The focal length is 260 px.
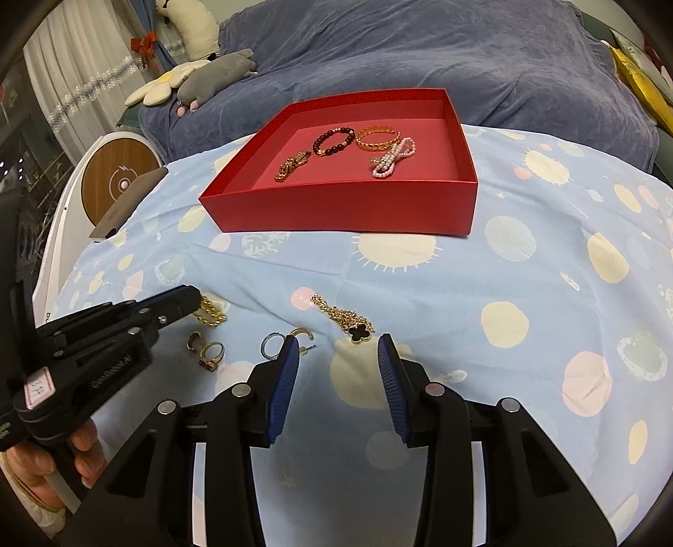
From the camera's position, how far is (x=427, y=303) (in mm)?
161

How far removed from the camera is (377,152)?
278mm

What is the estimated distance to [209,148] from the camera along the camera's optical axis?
90.1 centimetres

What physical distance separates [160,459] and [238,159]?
293 millimetres

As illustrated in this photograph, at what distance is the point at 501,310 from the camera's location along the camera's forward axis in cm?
14.4

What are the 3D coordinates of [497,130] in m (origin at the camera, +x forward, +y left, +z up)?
(0.274, -0.228, 0.202)

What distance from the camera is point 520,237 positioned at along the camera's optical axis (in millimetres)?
171

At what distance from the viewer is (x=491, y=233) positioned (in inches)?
7.10

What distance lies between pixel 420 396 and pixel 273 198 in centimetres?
17.7

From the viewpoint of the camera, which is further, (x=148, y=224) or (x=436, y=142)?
(x=148, y=224)

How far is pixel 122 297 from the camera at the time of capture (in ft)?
0.799

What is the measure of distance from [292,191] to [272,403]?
153mm

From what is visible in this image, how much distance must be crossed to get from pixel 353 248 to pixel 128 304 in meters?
0.175

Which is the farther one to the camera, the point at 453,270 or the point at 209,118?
the point at 209,118

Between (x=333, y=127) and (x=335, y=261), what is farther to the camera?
(x=333, y=127)

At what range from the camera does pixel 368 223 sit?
198mm

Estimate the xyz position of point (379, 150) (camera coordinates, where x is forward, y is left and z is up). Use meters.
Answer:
(0.279, -0.050, 0.145)

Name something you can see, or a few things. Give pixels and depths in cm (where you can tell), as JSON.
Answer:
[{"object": "gold chain", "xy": [210, 313]}, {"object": "red tray", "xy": [336, 210], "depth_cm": 19.4}, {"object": "black clover", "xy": [359, 333], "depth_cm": 15.9}, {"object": "gold ring", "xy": [210, 354]}]
